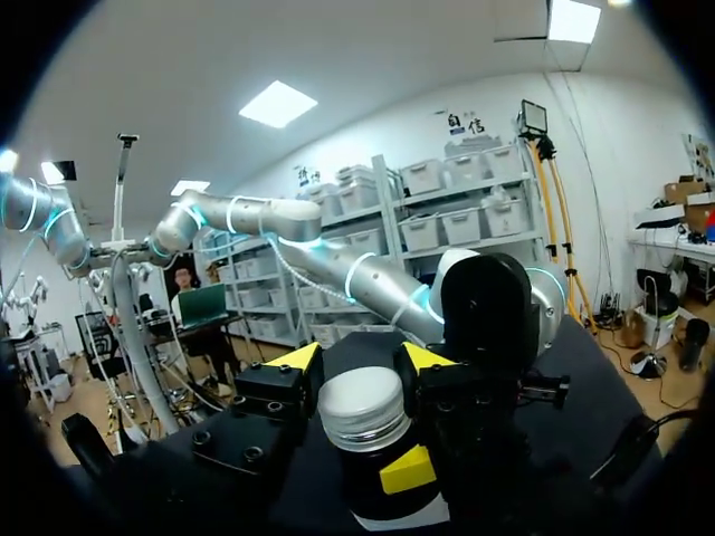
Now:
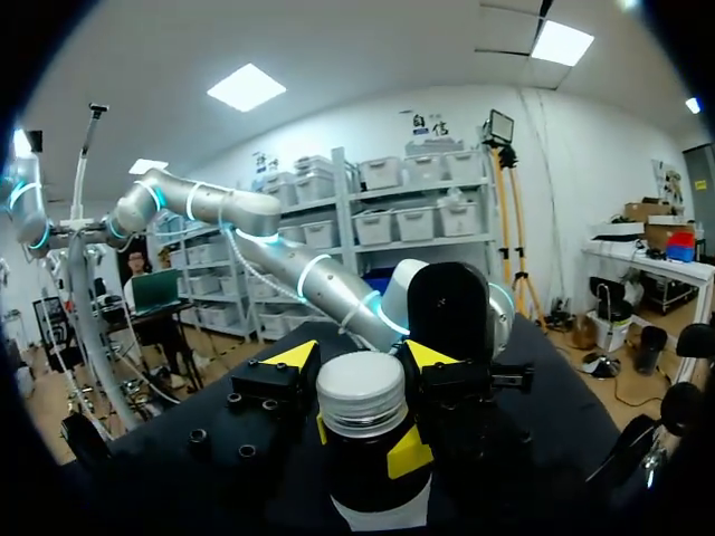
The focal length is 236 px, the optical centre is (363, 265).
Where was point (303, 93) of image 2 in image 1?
[334, 104]
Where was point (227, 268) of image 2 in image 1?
[276, 280]
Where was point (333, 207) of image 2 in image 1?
[378, 215]
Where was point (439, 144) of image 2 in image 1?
[477, 142]
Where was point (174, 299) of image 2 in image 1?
[222, 312]
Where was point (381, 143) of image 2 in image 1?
[420, 147]
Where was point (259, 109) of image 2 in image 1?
[294, 125]
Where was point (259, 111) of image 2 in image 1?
[294, 126]
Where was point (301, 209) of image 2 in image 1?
[346, 219]
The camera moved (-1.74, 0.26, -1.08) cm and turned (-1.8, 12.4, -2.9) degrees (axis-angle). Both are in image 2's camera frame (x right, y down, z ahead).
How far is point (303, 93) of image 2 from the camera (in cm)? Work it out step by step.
Match in image 1: (334, 104)
Lens distortion: too large to triangulate
Estimated depth ≈ 194.7 cm
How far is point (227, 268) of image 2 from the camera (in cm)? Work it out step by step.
Match in image 1: (276, 280)
Lens distortion: too large to triangulate
Estimated depth ≈ 251.9 cm
